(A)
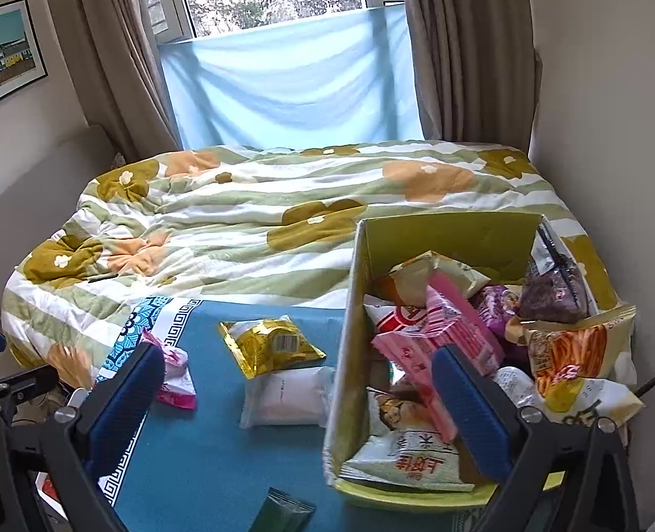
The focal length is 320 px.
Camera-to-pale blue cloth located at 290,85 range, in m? 1.302 m.
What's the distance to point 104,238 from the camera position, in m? 0.913 m.
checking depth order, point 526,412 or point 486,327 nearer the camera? Point 526,412.
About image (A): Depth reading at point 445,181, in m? 0.902 m.
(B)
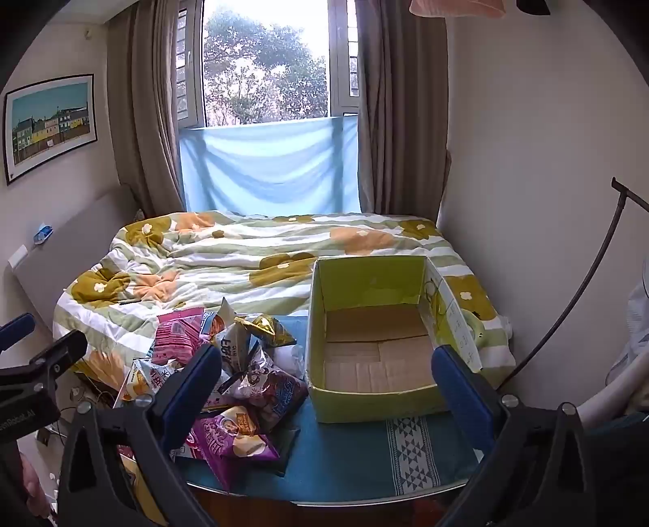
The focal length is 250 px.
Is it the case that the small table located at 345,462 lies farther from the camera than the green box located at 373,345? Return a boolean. False
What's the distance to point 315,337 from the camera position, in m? 0.393 m.
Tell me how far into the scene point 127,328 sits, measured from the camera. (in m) 0.725 m.
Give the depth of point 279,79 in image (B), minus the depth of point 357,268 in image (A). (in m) 0.842 m.
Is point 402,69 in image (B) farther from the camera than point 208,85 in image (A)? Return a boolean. False
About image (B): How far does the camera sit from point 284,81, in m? 1.181 m.
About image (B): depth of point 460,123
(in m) 1.012 m.
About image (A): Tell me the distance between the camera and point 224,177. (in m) 1.107 m.
